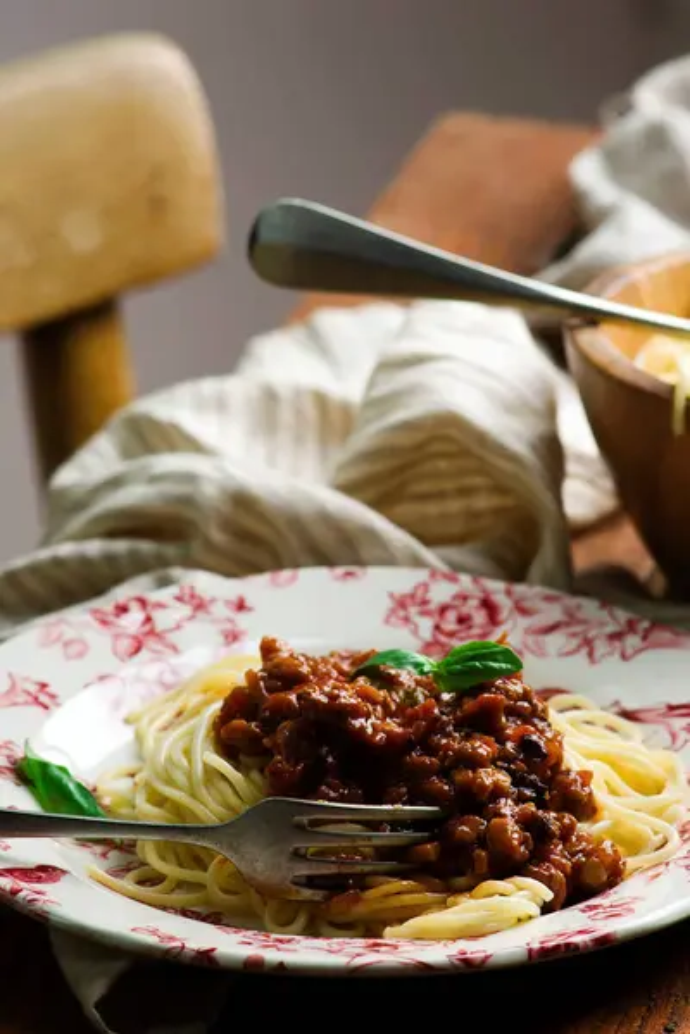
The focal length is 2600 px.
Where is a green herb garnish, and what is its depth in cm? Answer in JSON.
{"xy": [452, 664], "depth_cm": 76.7}
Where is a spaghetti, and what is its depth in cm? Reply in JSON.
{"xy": [440, 884], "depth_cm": 72.7}
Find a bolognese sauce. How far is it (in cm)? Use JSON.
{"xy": [426, 766], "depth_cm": 74.0}
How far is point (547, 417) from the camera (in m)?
0.962
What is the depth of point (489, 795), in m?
0.734
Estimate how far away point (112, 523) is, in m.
0.947
